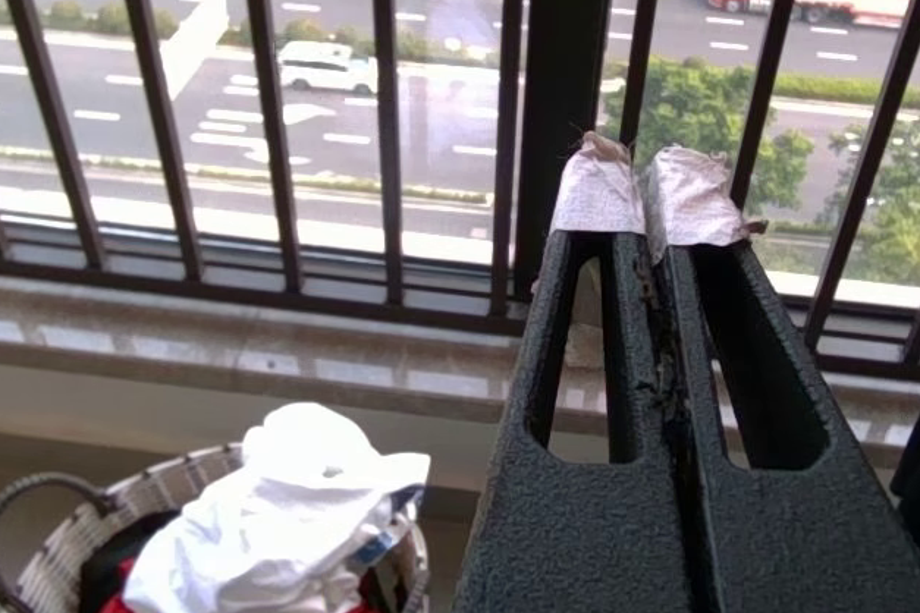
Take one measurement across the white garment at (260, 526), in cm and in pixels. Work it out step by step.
Real size ≈ 16.6 cm
Edges: (212, 482), (351, 608)
Size in the image = sqrt((351 - 212)^2 + (608 - 482)^2) = 188 px
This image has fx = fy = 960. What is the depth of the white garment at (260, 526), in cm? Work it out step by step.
Depth = focal length * real size / size in the image = 960 * 16.6 / 188 = 84.8 cm
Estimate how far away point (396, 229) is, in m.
1.116
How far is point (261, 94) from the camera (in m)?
1.025
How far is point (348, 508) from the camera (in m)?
0.854
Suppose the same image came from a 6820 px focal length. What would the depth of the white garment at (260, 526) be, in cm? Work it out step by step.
Depth = focal length * real size / size in the image = 6820 * 16.6 / 188 = 602.2 cm
